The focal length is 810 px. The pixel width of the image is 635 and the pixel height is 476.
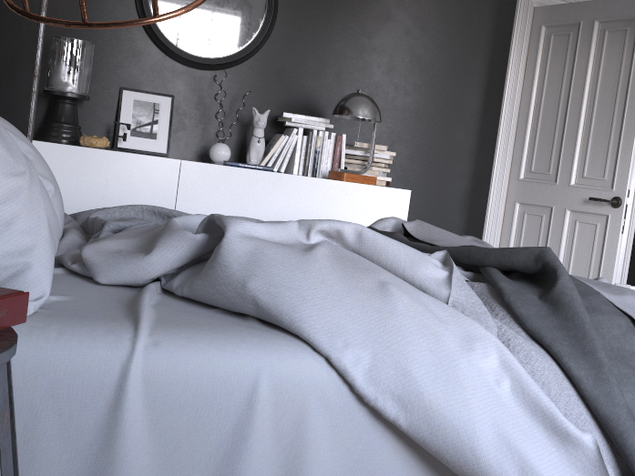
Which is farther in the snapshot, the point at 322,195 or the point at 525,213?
the point at 525,213

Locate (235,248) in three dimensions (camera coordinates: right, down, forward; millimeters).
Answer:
(-188, 25, 1874)

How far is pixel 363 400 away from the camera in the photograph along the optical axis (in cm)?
173

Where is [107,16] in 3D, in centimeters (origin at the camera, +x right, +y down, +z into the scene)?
(-132, -139, 513)

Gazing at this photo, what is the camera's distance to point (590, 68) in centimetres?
554

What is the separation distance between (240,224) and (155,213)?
763mm

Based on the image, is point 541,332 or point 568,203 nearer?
point 541,332

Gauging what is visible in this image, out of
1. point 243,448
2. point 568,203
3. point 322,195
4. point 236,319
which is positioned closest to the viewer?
point 243,448

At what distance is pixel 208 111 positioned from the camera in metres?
5.39

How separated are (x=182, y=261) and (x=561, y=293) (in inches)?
37.0

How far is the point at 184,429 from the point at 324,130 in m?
3.82

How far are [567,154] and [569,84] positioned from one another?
51 cm

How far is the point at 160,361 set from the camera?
160 centimetres

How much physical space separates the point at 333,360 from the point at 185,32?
13.1ft

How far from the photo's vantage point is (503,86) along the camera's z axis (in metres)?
6.01

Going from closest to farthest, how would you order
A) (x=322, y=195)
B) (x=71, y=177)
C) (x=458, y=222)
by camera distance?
1. (x=71, y=177)
2. (x=322, y=195)
3. (x=458, y=222)

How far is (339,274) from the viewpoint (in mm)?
1880

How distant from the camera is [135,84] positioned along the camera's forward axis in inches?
206

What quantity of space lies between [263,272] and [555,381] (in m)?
0.70

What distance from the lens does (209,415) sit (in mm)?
1629

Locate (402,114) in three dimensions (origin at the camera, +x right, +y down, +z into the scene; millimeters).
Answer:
(613, -896, 5797)

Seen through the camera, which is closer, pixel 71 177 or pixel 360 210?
pixel 71 177

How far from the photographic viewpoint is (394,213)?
516cm
